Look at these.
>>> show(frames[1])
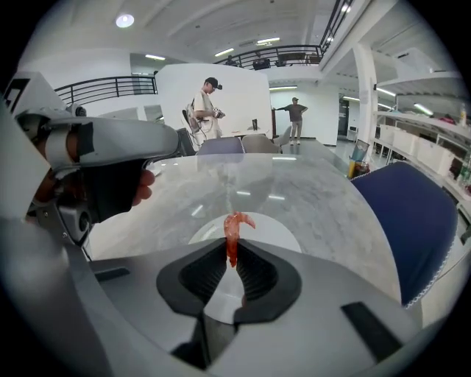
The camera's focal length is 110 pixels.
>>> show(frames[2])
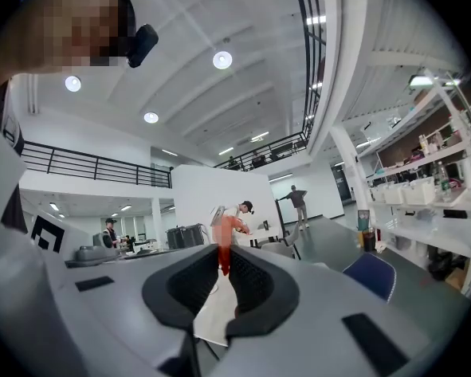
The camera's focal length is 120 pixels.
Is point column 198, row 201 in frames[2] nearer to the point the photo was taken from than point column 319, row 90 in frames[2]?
No
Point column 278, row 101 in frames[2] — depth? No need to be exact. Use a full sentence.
The camera is separated from point column 278, row 101 in frames[2] by 17 ft.
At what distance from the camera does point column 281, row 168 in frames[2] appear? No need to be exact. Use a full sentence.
By my estimate, point column 281, row 168 in frames[2] is 15 ft from the camera.
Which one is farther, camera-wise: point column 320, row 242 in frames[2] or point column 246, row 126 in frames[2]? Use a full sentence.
Seen from the camera, of point column 320, row 242 in frames[2] and point column 246, row 126 in frames[2] the further one is point column 246, row 126 in frames[2].
